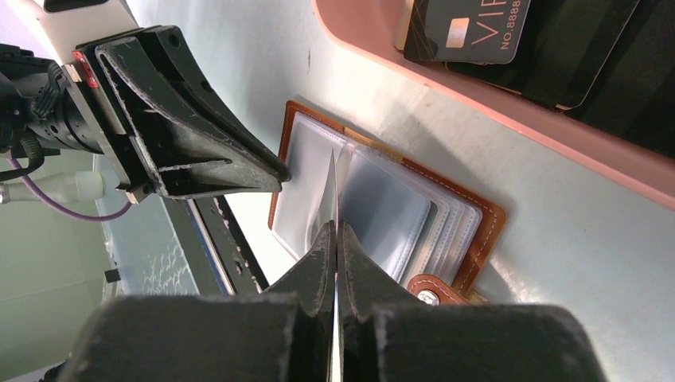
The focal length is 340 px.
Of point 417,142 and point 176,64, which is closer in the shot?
point 417,142

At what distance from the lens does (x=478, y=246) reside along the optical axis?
149mm

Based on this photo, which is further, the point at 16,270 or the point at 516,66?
the point at 16,270

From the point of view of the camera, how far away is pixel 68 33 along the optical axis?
18.4 cm

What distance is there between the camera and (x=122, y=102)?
194 mm

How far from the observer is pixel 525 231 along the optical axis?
0.453 feet

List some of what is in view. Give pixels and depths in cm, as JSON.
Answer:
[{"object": "pink oval tray", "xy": [493, 111], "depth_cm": 10.0}]

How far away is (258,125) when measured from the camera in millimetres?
274

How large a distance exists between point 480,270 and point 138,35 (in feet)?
0.754

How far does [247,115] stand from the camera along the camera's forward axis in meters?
0.285

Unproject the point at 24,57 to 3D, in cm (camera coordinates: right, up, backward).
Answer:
(-24.3, 10.3, -26.2)

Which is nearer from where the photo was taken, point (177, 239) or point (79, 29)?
point (79, 29)

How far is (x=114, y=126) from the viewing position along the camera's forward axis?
0.207 m

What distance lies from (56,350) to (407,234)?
2095mm

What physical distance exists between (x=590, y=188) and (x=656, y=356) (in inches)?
2.31

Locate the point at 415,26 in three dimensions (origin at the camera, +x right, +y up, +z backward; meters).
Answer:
(0.033, 0.073, -0.152)

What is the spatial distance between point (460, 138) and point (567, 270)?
0.068 metres

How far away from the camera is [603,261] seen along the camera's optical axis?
12.0 cm
